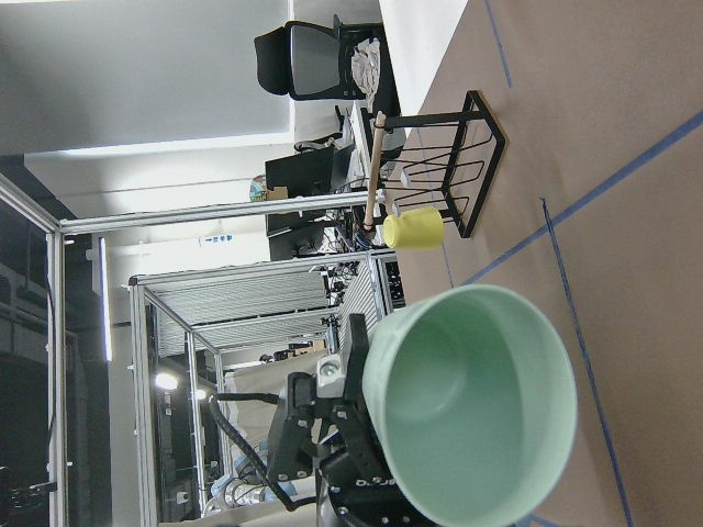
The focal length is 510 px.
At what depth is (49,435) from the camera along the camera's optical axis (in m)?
1.214

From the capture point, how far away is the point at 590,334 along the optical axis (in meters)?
0.596

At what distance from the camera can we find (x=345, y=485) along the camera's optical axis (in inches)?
12.55

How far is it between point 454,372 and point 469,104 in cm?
66.5

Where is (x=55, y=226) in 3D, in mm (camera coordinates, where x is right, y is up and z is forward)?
(-777, 92, 1325)

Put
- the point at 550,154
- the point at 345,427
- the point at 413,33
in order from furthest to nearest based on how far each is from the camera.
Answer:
the point at 413,33, the point at 550,154, the point at 345,427

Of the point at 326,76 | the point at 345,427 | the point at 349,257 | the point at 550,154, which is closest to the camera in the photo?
the point at 345,427

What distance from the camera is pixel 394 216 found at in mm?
836

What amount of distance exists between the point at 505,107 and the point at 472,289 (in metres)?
0.593

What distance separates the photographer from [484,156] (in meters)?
0.804

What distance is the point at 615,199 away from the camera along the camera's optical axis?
52.5cm

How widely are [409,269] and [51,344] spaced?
0.924 metres

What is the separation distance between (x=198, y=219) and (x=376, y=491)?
1210 mm

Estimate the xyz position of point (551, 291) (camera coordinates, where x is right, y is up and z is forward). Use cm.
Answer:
(26.2, -3.9, 66.9)

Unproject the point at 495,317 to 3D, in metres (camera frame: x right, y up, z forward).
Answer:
(0.064, -0.025, 0.228)

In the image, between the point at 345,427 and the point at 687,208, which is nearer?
the point at 345,427

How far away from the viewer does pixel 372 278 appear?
2110mm

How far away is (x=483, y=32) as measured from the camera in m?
0.767

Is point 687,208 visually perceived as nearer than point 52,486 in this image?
Yes

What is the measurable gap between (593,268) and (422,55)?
956 mm

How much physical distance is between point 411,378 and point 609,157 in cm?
39.0

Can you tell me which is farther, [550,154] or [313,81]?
[313,81]

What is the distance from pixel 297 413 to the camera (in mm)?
287
